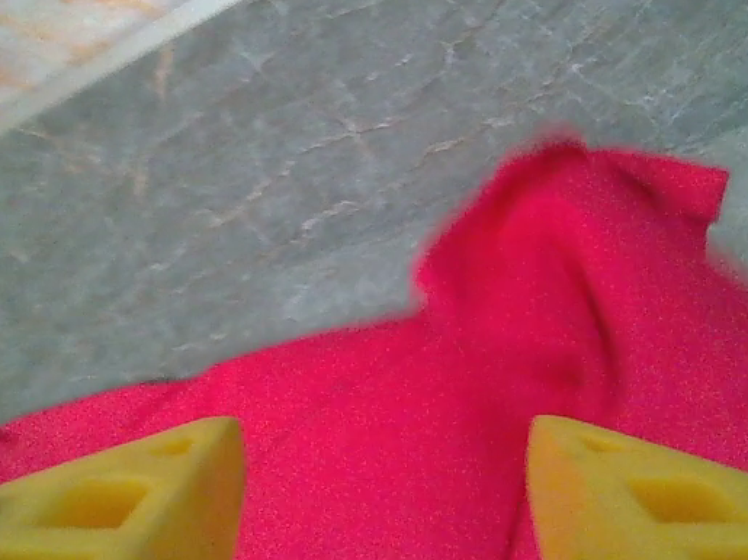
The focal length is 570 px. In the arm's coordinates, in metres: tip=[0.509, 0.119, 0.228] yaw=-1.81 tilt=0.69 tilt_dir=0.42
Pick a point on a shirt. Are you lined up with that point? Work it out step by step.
Shirt: pixel (538, 280)
Going straight down, the gripper lands at: (559, 338)
Gap right in the picture ≈ -0.009 m
Gap up in the picture ≈ 0.025 m
Picture right, in the arm's axes = (cos(yaw), sin(yaw)) = (cos(-1.81), sin(-1.81)) = (-0.237, -0.972)
Picture up, in the arm's axes = (-sin(yaw), cos(yaw)) = (0.972, -0.237)
Move = gap right × picture right + gap up × picture up = -0.009 × (-0.237, -0.972) + 0.025 × (0.972, -0.237) = (0.026, 0.003) m
Target = tip + move = (0.509, 0.119) + (0.026, 0.003) = (0.535, 0.122) m
Length of the move = √(0.026² + 0.003²) = 0.026 m
Lined up (within 0.02 m)? 0.026 ≥ 0.02, so no
